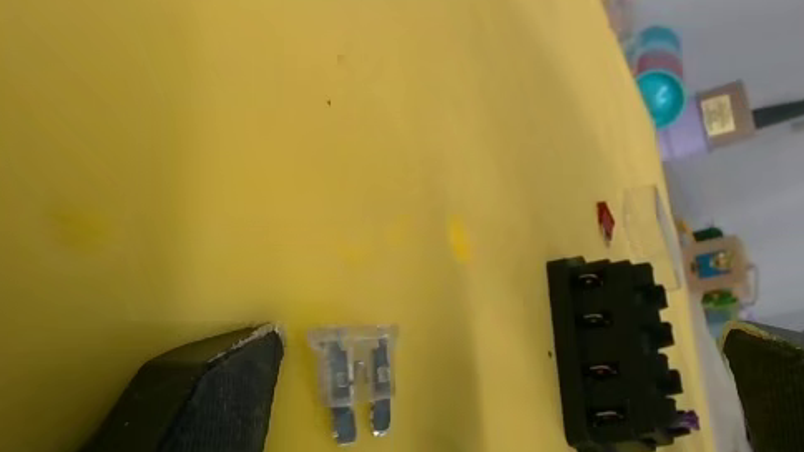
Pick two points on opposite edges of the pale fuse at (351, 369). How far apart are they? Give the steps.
True span ≈ 1.9 cm
Edges: (351, 326), (351, 442)
Apparent span = 442 − 326 = 116 px
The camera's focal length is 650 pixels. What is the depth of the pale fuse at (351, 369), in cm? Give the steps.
Distance = focal length × true span ÷ apparent span = 650 × 1.9 ÷ 116 = 10.6 cm
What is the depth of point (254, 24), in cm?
11.4
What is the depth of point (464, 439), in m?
0.144
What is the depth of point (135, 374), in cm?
7.6
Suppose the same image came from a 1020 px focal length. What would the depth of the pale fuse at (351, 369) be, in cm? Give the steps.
Distance = focal length × true span ÷ apparent span = 1020 × 1.9 ÷ 116 = 16.7 cm
